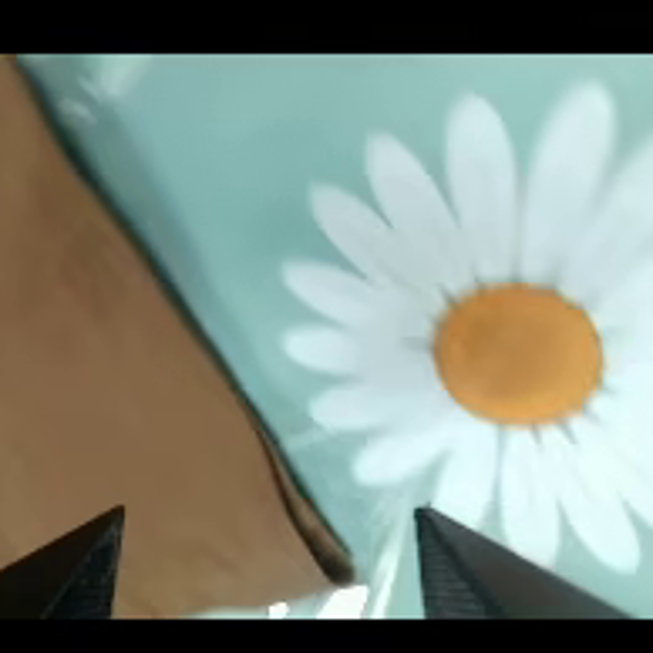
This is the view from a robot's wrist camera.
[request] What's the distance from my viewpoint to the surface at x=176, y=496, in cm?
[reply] 26.6
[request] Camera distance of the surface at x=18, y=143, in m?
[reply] 0.233
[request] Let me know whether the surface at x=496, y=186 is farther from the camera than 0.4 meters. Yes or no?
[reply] no
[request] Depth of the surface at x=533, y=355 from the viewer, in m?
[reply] 0.190
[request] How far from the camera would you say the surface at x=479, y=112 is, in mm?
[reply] 172
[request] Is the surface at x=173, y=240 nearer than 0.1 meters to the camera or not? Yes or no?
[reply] no
